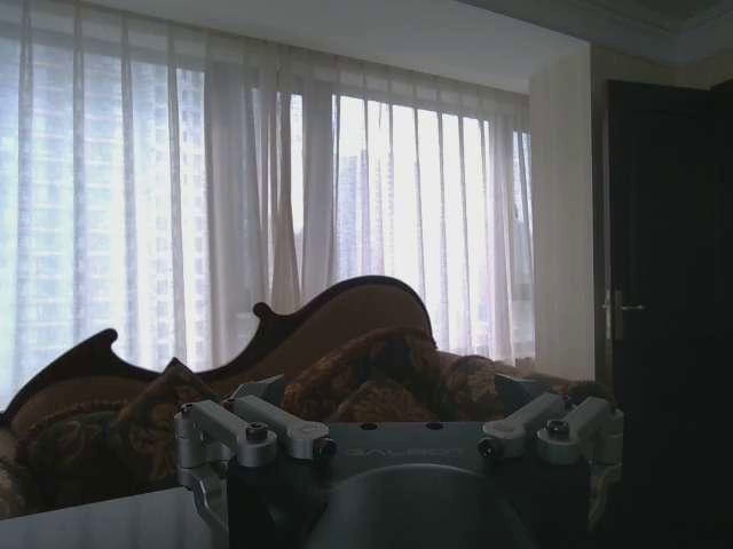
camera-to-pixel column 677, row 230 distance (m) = 2.18
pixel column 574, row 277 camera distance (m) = 2.32
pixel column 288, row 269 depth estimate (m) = 2.46
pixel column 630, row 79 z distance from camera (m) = 2.31
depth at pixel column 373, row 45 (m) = 2.33
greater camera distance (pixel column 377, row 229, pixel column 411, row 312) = pixel column 377, row 229
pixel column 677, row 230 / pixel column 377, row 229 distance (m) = 1.56
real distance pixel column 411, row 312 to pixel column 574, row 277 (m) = 0.93
